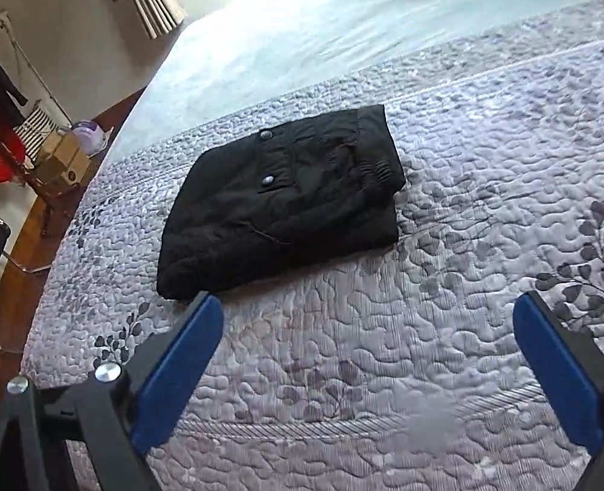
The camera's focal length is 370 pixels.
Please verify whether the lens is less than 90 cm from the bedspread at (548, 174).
Yes.
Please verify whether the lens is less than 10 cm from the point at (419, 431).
No.
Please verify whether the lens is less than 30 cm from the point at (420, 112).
No.
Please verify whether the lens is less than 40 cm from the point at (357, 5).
No.
